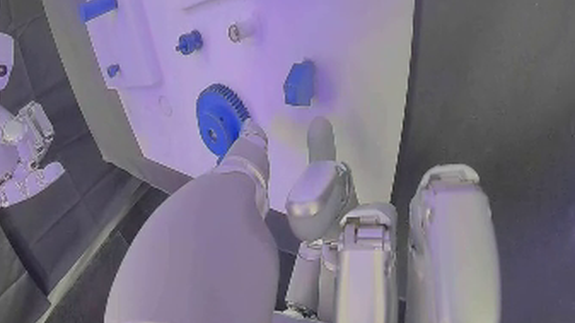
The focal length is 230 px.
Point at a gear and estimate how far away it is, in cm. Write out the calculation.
Pixel: (219, 118)
Opposite edges: (201, 139), (234, 93)
Apparent size = sqrt((234 - 201)^2 + (139 - 93)^2) = 57 px
Real size: about 4.9 cm
Depth = focal length * real size / apparent size = 230 * 4.9 / 57 = 19.8 cm
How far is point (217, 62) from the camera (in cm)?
17.6
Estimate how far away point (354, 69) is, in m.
0.125
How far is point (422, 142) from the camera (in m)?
0.128
